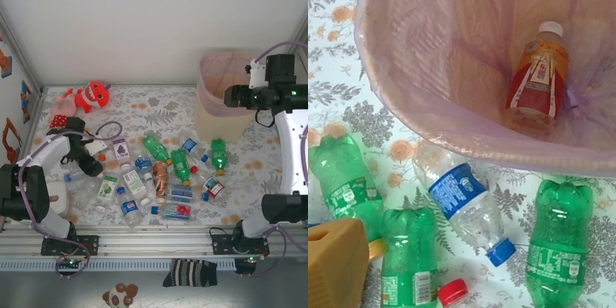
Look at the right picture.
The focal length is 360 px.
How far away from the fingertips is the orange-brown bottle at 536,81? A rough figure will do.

The gap between the jaw tips and the orange-brown bottle at 536,81 is about 0.31 metres.

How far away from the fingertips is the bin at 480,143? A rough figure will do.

The gap between the jaw tips and the bin at 480,143 is about 0.06 metres.

